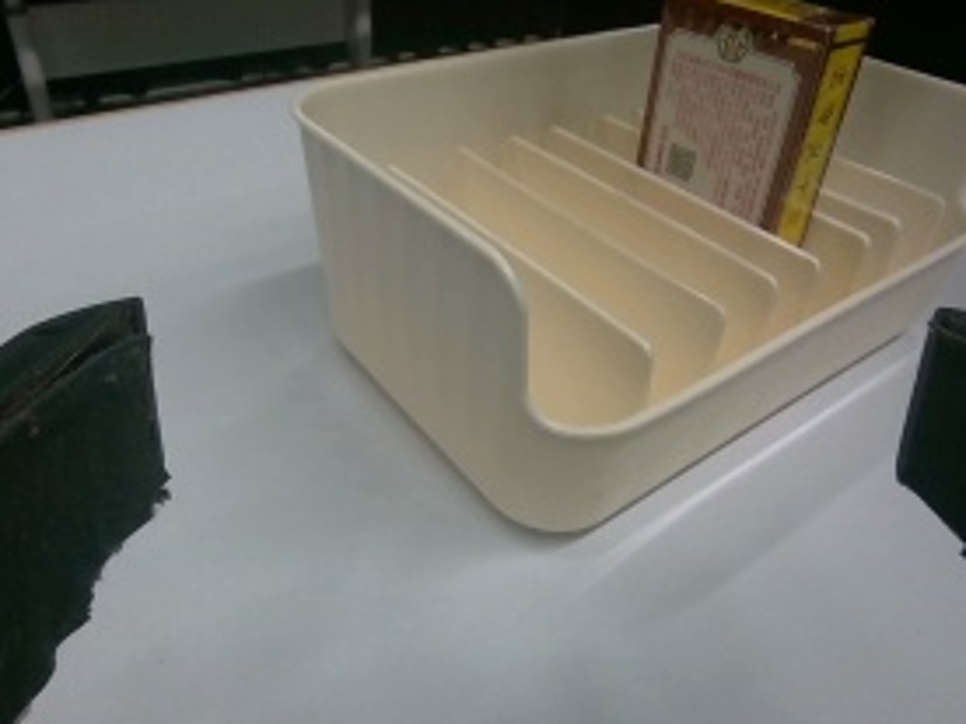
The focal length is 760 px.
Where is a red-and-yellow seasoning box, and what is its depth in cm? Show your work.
Position in the image: (761, 50)
Edge pixels: (654, 73), (838, 132)
Size in the image = sqrt((838 - 654)**2 + (132 - 73)**2) = 193 px
Actual size ~ 6.5 cm
Depth = focal length * actual size / size in the image = 760 * 6.5 / 193 = 25.6 cm
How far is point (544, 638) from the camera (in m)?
0.194
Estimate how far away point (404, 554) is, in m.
0.213
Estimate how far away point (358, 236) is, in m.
0.225
